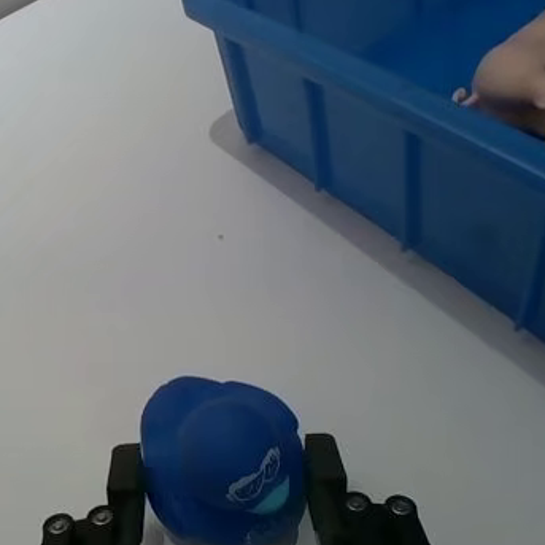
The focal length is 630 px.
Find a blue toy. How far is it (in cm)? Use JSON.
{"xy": [220, 466], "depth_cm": 14.0}
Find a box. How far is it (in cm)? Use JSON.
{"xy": [404, 178], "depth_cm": 19.0}
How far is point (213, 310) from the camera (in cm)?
22.0
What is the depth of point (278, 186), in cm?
25.6
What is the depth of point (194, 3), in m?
0.23
